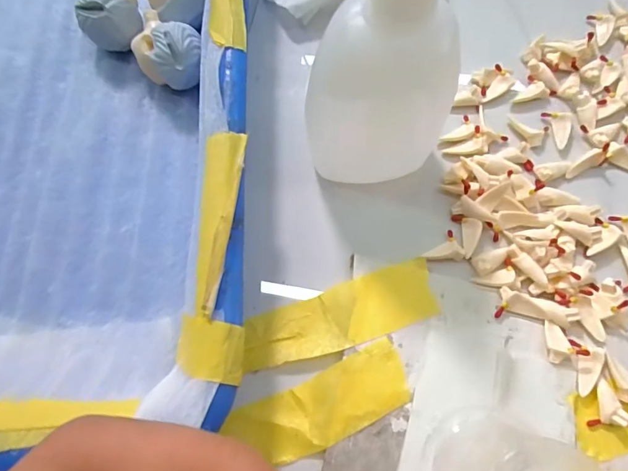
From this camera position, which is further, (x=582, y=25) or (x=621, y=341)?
(x=582, y=25)

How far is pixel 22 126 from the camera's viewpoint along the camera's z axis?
0.161m

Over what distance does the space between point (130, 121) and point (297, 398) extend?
120 mm

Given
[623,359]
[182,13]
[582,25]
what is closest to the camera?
[623,359]

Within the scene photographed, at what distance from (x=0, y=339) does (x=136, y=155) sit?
0.077 metres

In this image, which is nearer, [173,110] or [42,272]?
[42,272]

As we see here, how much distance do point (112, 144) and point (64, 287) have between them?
0.056m

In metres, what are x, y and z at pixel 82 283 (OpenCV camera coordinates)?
(-0.079, 0.016, 0.145)

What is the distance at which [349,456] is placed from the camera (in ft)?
0.424

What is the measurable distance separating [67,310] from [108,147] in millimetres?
62

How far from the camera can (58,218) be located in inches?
5.94

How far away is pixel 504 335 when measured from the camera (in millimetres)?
141

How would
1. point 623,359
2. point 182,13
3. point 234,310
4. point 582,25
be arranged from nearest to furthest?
1. point 234,310
2. point 623,359
3. point 182,13
4. point 582,25

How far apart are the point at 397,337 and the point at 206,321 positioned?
0.061 metres

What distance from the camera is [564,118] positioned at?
17.1 centimetres

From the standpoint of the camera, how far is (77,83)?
0.173 meters

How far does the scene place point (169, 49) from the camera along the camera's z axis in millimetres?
154

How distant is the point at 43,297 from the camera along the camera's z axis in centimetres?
14.2

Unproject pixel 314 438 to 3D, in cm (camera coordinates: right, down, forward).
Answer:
(0.0, 6.1, 13.1)

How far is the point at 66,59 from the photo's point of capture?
176 millimetres

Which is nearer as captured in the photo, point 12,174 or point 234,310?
point 234,310

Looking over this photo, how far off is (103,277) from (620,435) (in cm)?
17.0

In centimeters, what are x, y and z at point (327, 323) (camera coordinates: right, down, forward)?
(0.4, 2.9, 14.3)
